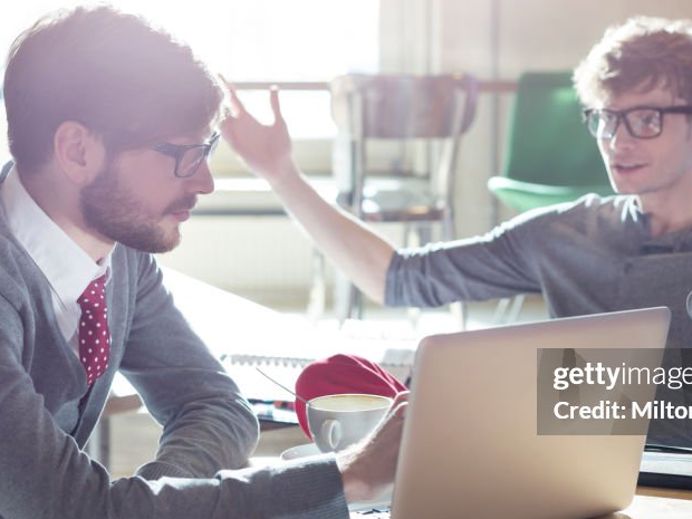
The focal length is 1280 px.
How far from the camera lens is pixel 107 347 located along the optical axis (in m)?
1.40

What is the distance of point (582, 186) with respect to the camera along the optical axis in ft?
14.3

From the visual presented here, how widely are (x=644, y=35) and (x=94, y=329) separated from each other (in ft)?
3.60

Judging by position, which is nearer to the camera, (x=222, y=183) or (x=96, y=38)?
(x=96, y=38)

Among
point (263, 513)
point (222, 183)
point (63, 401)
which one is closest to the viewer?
point (263, 513)

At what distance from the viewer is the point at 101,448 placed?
238 centimetres

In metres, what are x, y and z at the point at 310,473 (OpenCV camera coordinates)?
(-0.03, 0.19, 1.13)

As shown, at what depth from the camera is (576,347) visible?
3.42 ft

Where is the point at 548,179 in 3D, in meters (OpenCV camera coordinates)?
(0.74, -0.30, 4.66)

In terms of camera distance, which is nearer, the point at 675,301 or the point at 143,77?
the point at 143,77

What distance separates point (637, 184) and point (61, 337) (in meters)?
1.02

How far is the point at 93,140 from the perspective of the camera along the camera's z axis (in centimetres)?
135

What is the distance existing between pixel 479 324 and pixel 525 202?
578mm

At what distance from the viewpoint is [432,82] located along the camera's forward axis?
4032mm

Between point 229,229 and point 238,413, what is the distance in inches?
169

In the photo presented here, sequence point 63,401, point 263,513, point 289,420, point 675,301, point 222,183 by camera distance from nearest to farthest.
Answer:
1. point 263,513
2. point 63,401
3. point 289,420
4. point 675,301
5. point 222,183

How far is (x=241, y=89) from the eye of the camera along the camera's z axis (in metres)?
4.71

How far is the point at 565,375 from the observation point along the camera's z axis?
1.05 metres

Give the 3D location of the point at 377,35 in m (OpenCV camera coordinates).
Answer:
(0.15, -1.02, 5.83)

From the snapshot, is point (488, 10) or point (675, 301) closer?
point (675, 301)

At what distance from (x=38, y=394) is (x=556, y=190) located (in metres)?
3.16

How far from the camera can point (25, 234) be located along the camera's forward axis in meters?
1.32

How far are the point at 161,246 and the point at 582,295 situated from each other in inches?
33.6
